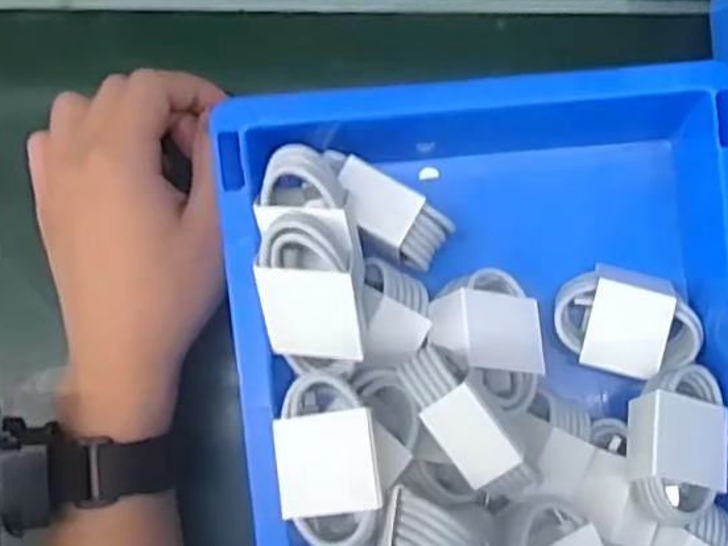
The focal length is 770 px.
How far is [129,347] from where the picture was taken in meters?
0.326

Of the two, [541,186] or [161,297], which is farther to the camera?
[541,186]

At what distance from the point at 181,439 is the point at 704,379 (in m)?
0.233

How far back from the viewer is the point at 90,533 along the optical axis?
12.46 inches

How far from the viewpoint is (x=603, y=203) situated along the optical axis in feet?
1.188

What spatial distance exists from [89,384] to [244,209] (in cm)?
9.4

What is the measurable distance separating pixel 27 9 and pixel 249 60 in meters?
0.099

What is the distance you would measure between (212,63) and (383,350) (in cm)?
17.7

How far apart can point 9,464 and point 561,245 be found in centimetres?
24.6

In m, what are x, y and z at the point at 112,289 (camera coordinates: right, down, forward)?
(-0.094, 0.009, 0.328)

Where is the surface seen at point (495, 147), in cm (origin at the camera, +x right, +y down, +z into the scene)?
(6.4, -5.7, 36.4)

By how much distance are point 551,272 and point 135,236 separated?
183 millimetres

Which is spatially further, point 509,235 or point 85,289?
point 509,235

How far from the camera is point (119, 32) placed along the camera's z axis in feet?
1.340

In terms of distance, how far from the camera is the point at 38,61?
41.0cm

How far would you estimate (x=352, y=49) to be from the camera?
40.4 cm

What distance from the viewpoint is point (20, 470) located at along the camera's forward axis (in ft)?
0.983

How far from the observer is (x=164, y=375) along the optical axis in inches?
13.21

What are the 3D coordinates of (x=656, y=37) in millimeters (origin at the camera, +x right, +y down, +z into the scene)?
(150, -118, 388)

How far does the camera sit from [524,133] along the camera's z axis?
0.363 meters
